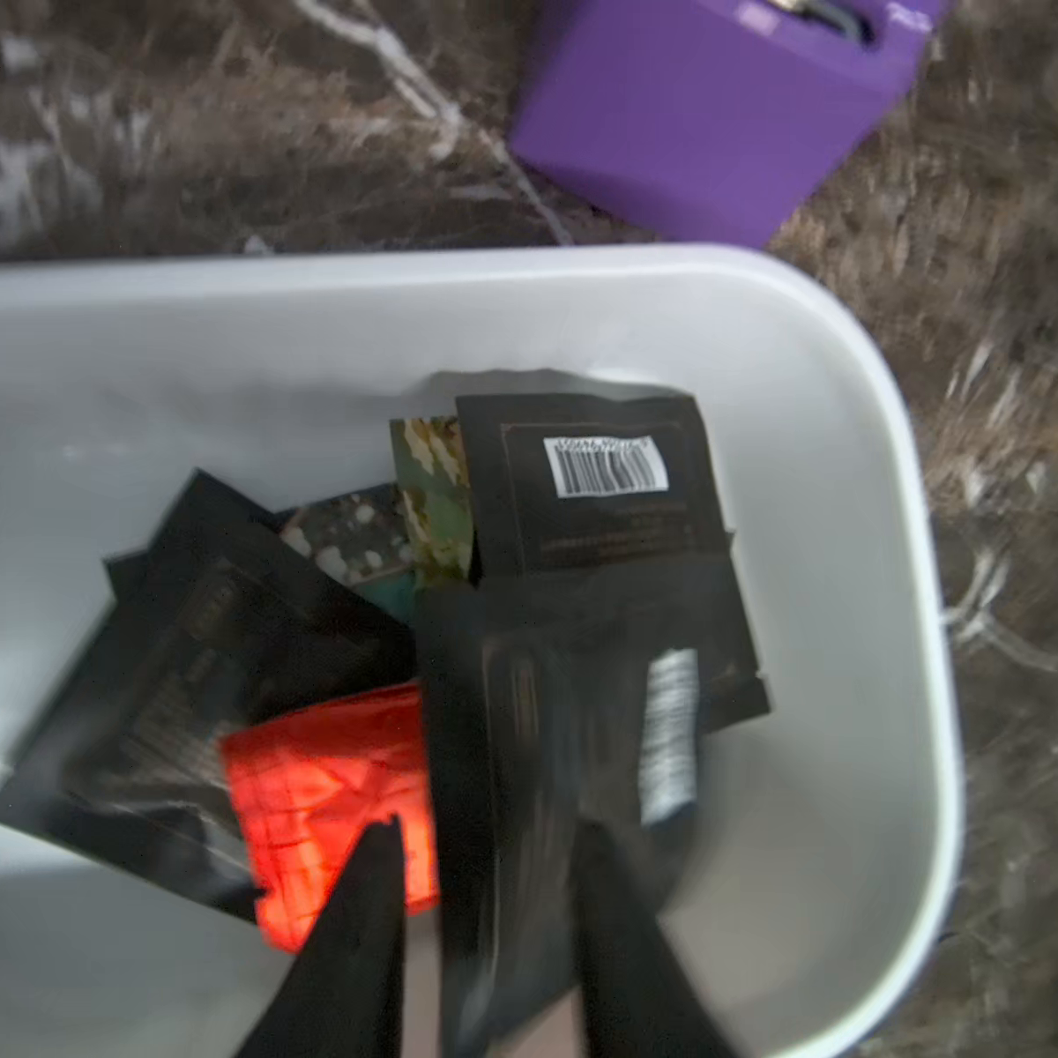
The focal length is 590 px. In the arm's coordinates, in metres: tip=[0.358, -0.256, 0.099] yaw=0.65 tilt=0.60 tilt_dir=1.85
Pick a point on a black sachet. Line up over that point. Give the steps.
Black sachet: pixel (241, 641)
Where the gripper would land: (498, 846)
Error right in the picture ≈ -0.050 m
Error up in the picture ≈ 0.025 m
Picture right, in the arm's axes = (cos(yaw), sin(yaw)) = (cos(0.65), sin(0.65)) = (0.796, 0.605)
Picture up, in the arm's axes = (-sin(yaw), cos(yaw)) = (-0.605, 0.796)
Move = error right × picture right + error up × picture up = -0.050 × (0.796, 0.605) + 0.025 × (-0.605, 0.796) = (-0.055, -0.010) m
Target = tip + move = (0.358, -0.256) + (-0.055, -0.010) = (0.303, -0.266) m
Distance to move = √((-0.055)² + (-0.010)²) = 0.056 m
Lined up already (within 0.02 m)? 0.056 ≥ 0.02, so no
